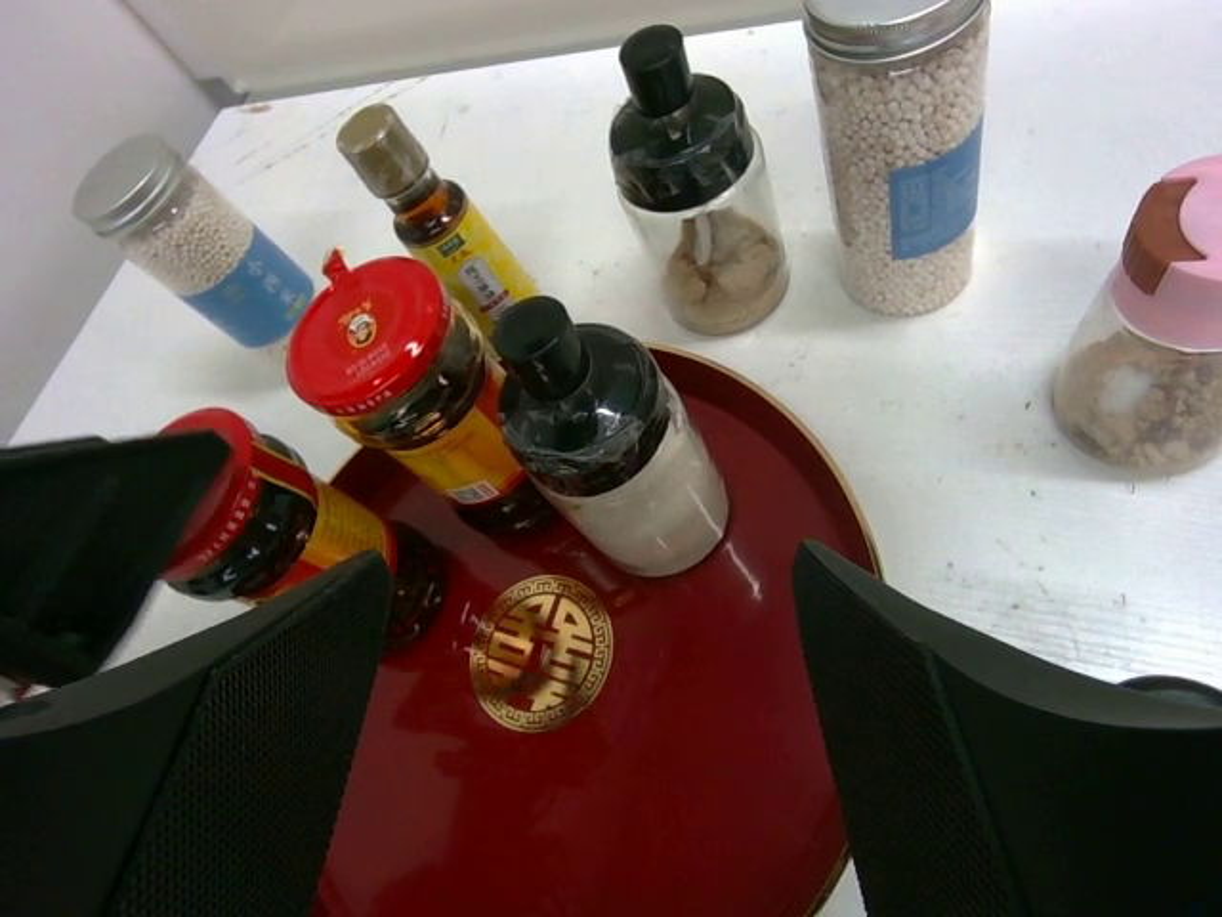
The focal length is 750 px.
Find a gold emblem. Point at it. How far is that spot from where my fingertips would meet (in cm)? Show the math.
Where the fingertips would meet: at (589, 562), depth ≈ 14.9 cm
Gold emblem: at (541, 654), depth ≈ 33.5 cm
Forward = object depth - fingertip depth = 33.5 - 14.9 = 18.6 cm
Right of the fingertips ≈ -2.8 cm
Down from the fingertips ≈ 6.5 cm
Distance = √(forward² + right² + down²) = √(18.6² + (-2.8)² + 6.5²) = 19.9 cm
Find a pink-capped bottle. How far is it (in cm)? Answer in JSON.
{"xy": [1156, 325], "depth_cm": 22.5}
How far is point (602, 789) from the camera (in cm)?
30.2
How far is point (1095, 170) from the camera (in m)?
0.349
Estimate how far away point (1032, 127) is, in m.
0.373
